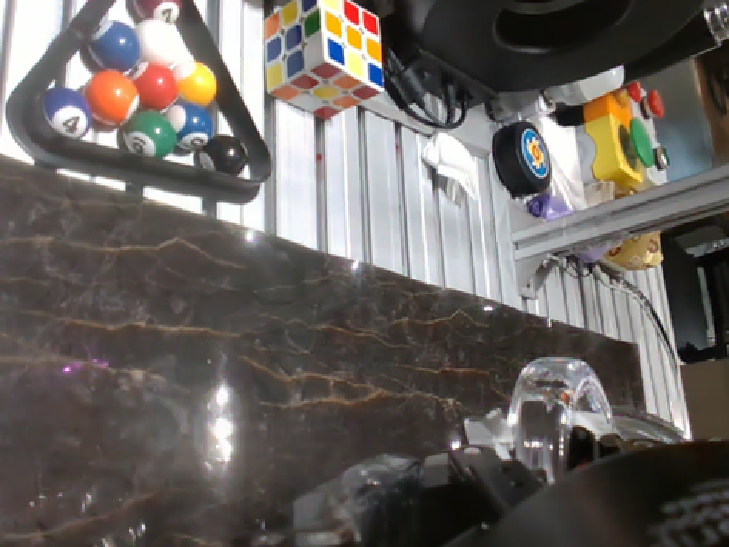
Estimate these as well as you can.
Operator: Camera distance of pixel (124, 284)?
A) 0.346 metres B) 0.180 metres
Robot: A
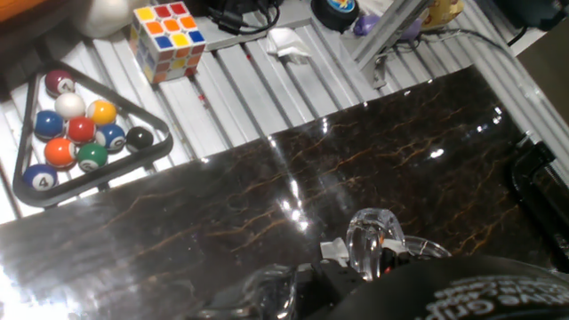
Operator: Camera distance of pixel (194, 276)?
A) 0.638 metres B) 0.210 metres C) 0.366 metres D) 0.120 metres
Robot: C
